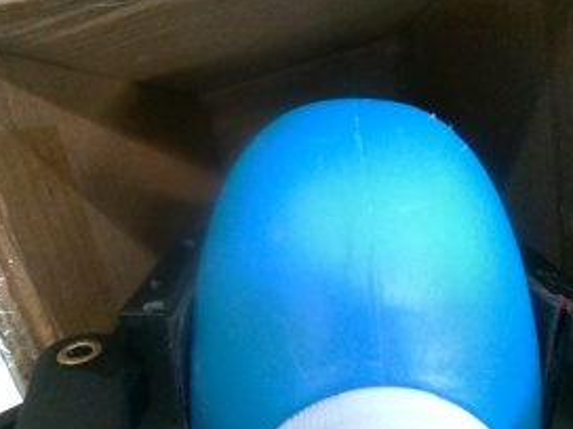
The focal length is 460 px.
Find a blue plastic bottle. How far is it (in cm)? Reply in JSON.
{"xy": [365, 287], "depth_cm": 6.7}
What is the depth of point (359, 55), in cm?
21.2
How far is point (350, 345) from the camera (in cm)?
6.5
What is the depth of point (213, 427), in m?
0.070
